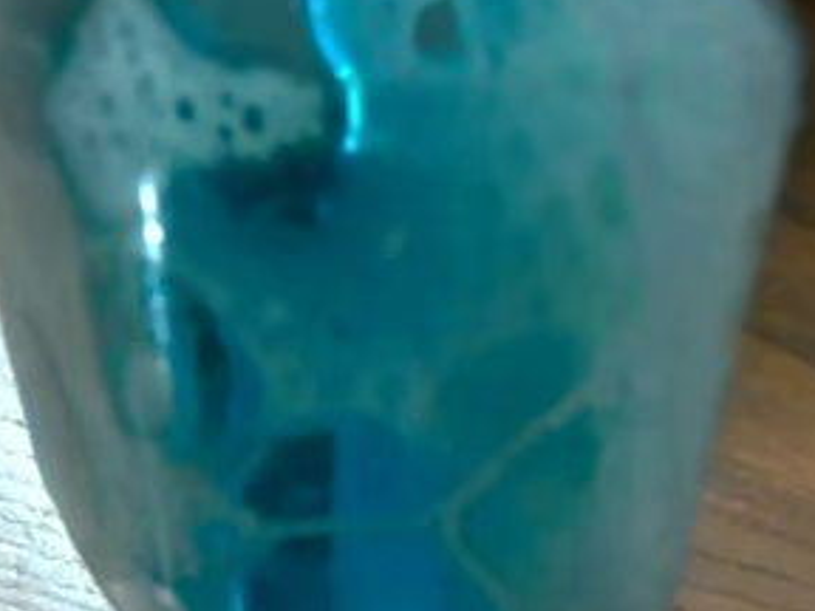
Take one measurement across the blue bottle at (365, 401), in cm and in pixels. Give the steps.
Real span ≈ 8.7 cm
Edges: (24, 401), (717, 401)
Apparent span = 717 - 24 = 693 px
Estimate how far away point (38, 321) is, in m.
0.106
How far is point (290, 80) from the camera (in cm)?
7.8
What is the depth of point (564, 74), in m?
0.088
